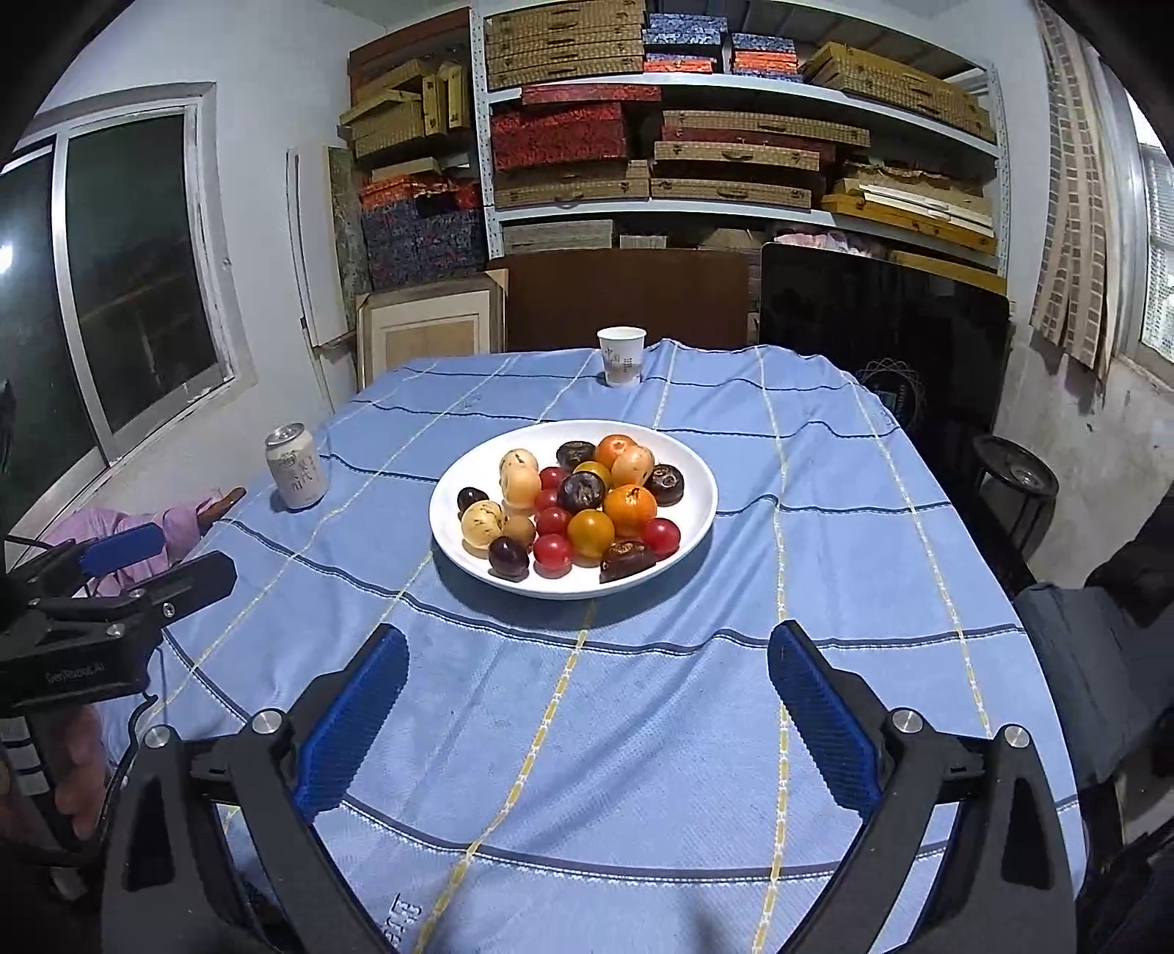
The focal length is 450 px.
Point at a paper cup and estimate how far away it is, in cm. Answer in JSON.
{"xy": [621, 346], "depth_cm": 64.2}
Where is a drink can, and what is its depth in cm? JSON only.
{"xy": [295, 465], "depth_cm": 43.8}
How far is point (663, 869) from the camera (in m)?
0.171
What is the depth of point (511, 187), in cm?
126.8
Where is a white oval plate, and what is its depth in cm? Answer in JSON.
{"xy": [475, 468], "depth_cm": 45.8}
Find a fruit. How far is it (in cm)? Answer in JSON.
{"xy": [588, 531], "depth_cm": 35.4}
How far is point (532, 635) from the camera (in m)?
0.317
